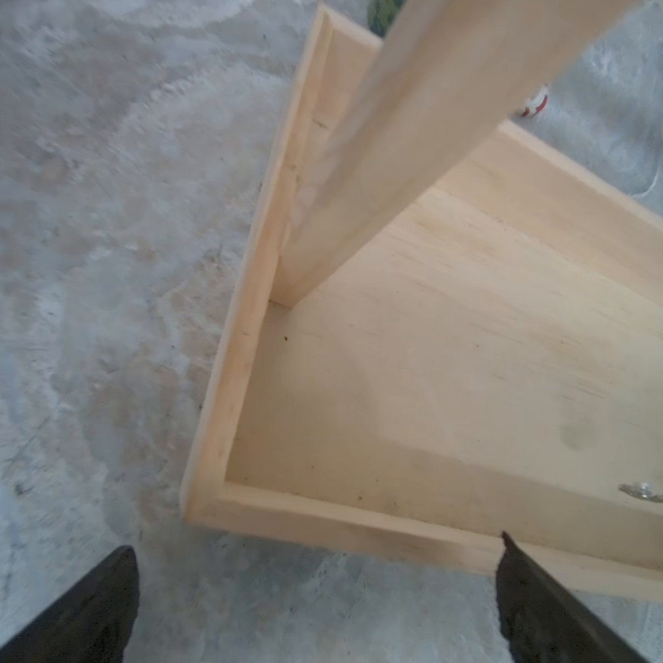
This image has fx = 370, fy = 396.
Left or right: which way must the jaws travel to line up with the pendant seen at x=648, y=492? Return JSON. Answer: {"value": "right"}
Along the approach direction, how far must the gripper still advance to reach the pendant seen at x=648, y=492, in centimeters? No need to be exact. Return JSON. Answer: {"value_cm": 8}
